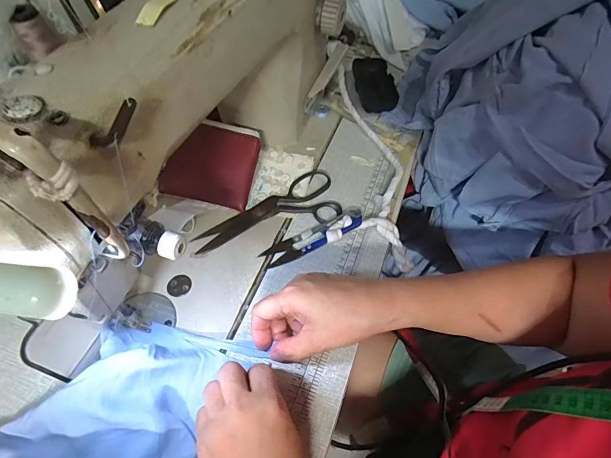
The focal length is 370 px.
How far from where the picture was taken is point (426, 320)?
0.30m

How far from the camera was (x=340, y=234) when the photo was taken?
40.2 centimetres

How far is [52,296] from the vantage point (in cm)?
15.7

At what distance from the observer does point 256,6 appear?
313 millimetres

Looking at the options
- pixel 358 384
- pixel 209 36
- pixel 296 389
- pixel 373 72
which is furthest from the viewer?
pixel 373 72

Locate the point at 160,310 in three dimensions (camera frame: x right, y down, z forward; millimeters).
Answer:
(-143, 81, 364)

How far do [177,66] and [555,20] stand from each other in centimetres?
39.3

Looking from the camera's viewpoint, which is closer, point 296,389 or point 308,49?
point 296,389

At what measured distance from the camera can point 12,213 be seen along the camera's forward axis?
0.17 m

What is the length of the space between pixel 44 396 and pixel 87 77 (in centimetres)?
27.3

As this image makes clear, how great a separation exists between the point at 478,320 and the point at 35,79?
1.161 feet

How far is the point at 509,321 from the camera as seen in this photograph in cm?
31.7

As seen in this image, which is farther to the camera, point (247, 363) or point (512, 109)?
point (512, 109)

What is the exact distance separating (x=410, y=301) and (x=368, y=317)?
3.7cm

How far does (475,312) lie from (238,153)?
0.963 ft

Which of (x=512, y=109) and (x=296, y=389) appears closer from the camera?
(x=296, y=389)

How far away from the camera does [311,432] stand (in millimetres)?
300

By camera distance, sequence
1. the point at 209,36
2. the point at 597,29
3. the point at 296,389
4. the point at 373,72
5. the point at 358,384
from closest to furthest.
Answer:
the point at 209,36, the point at 296,389, the point at 597,29, the point at 358,384, the point at 373,72

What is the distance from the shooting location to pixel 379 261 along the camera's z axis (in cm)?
39.8

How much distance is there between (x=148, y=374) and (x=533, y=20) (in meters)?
0.52

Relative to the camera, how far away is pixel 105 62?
228 mm

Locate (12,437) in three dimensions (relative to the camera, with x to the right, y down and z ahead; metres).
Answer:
(-0.230, 0.164, 0.289)

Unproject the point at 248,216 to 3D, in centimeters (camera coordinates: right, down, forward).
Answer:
(-6.5, -1.3, 42.3)
